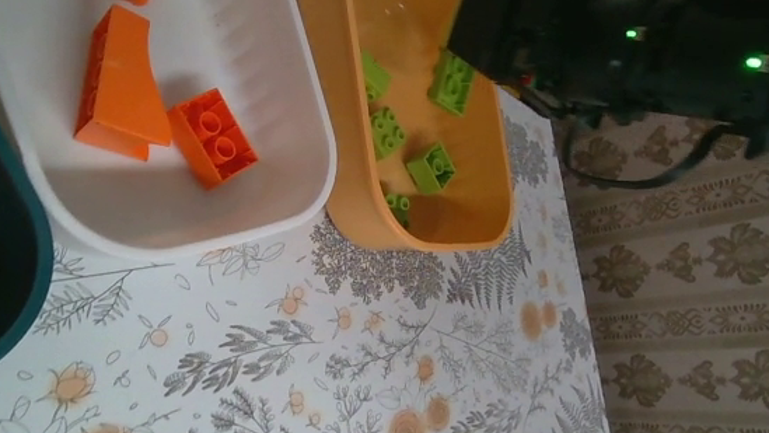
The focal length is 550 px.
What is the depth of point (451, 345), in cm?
46.8
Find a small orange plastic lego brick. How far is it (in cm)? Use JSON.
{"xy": [121, 118], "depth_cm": 26.3}
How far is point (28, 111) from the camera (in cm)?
26.1
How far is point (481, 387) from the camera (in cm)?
48.8
